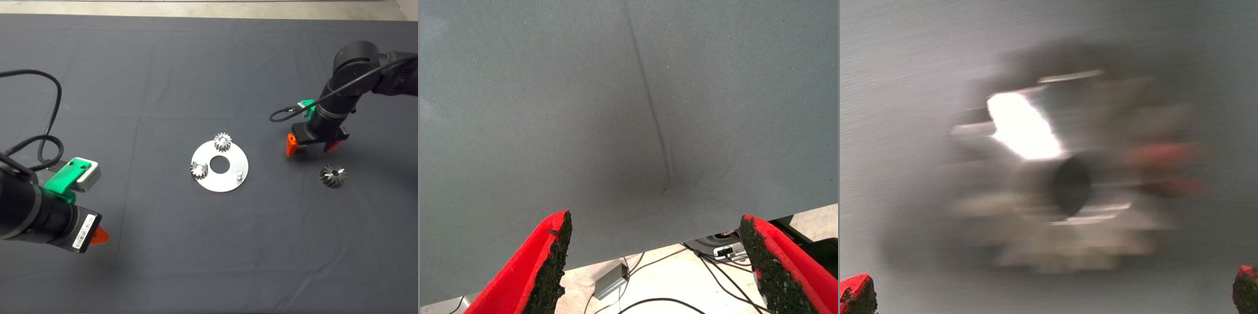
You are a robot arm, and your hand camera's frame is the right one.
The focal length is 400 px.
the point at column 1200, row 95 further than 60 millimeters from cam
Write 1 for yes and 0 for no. 1
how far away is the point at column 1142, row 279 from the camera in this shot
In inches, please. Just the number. 4.8
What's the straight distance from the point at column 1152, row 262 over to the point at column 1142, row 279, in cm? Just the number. 0.8
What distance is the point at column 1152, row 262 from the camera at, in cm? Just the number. 11.9
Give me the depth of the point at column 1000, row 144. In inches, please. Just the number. 3.8
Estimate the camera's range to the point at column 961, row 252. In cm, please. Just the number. 11.1
